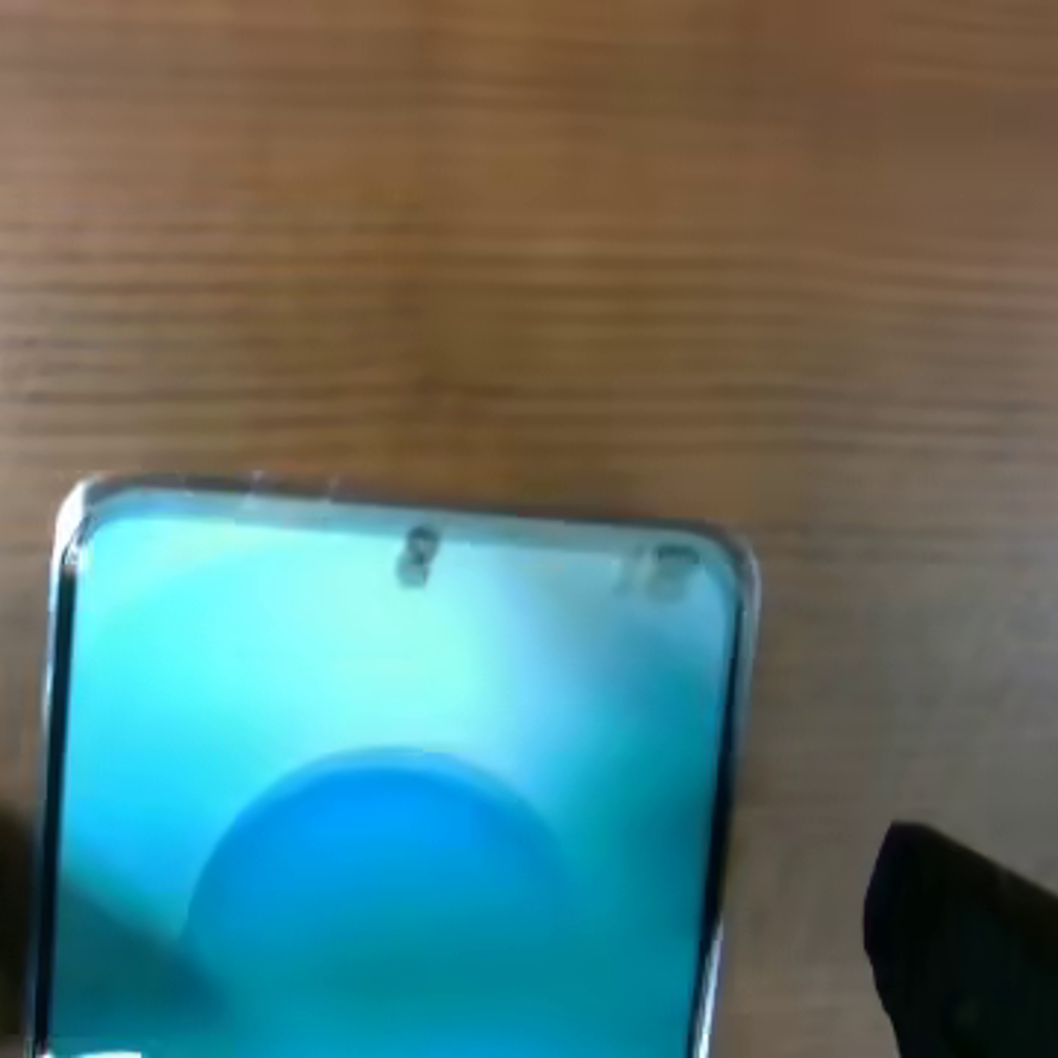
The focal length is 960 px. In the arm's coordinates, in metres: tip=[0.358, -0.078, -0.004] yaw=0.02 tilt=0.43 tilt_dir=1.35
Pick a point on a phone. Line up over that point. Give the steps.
Phone: pixel (401, 794)
Spot straight below the gripper: (410, 848)
Offset right in the image ≈ -0.001 m
Offset up in the image ≈ 0.006 m
Image right, in the arm's axes = (cos(yaw), sin(yaw)) = (cos(0.02), sin(0.02)) = (1.000, 0.020)
Image up, in the arm's axes = (-sin(yaw), cos(yaw)) = (-0.020, 1.000)
Move = offset right · image right + offset up · image up = -0.001 · (1.000, 0.020) + 0.006 · (-0.020, 1.000) = (-0.001, 0.006) m
Target = tip + move = (0.358, -0.078) + (-0.001, 0.006) = (0.357, -0.072) m
Length of the move = √((-0.001)² + 0.006²) = 0.006 m
Already lined up (within 0.02 m)? 0.006 < 0.02, so yes
